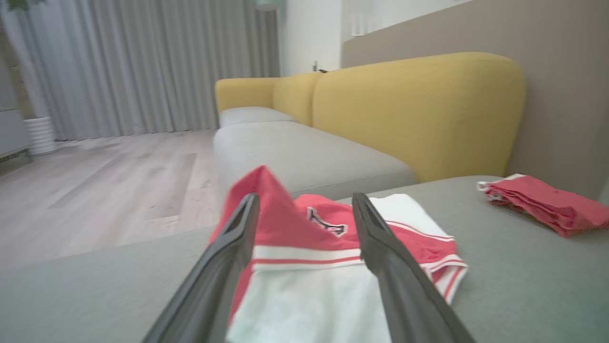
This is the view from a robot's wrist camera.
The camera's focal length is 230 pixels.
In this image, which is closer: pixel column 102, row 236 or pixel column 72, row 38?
Pixel column 102, row 236
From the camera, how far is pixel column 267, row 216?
0.18 meters
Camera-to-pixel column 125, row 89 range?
2.85 meters
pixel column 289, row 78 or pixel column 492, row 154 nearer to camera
Pixel column 492, row 154
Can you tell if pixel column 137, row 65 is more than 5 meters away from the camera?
No
